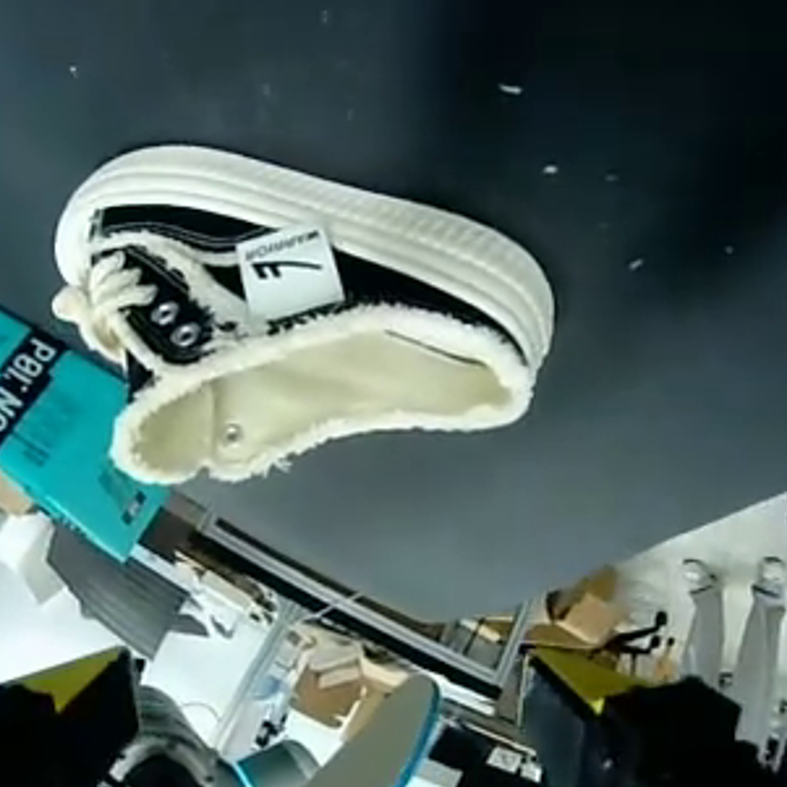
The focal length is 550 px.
the shoe at pixel column 281, row 309 width estimate = 4.7 in.
the shoe at pixel column 281, row 309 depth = 7.5 in.
